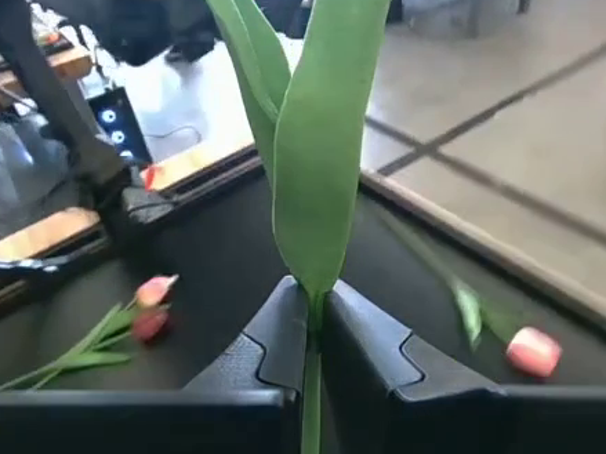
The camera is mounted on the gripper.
nearest to cam (point (598, 185)|point (443, 429))	point (443, 429)
proximity winner point (275, 260) vs point (598, 366)	point (598, 366)
depth offset point (489, 46) relative to point (536, 287)	2461 mm
